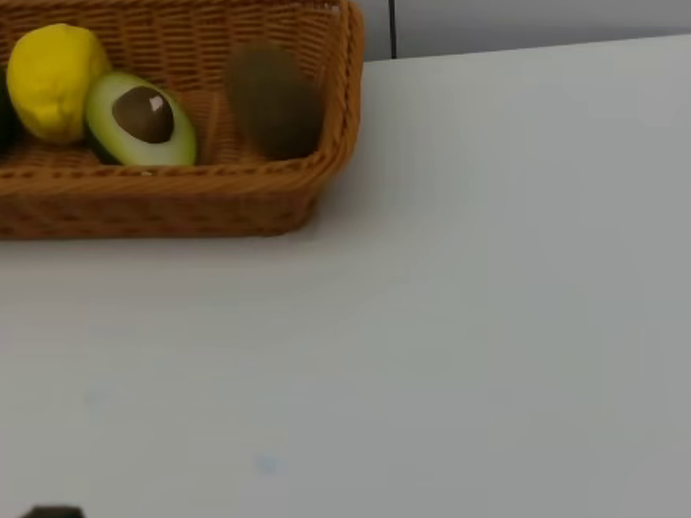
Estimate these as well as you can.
> From the camera's point of view, is point <336, 329> or point <585, 103> farther away?
(1) point <336, 329>
(2) point <585, 103>
(2) point <585, 103>
> Between point <651, 142> and point <336, 329>, how far is it?
(1) 45 cm
(2) 83 cm
(3) 25 cm
(3) 25 cm
> Can you tell how much farther the camera is from point <651, 142> than from point <384, 384>?
(1) 81 cm
(2) 23 cm
(3) 12 cm
(4) 43 cm
(3) 12 cm
> Taking depth into account, what's the distance between point <269, 383> and point <384, 384>?
(1) 2 cm
(2) 10 cm
(3) 4 cm
(4) 6 cm
(4) 6 cm
> how far away is point <216, 173> from point <373, 395>
(1) 4 cm
(2) 14 cm
(3) 7 cm
(4) 2 cm
(2) 14 cm
> Let me know the depth of point <269, 383>.
(1) 48 cm
(2) 78 cm
(1) 48 cm
> depth from camera for point <216, 173>
(1) 30 cm
(2) 50 cm
(2) 50 cm
> depth from camera for point <373, 395>
(1) 83 cm
(2) 47 cm
(2) 47 cm
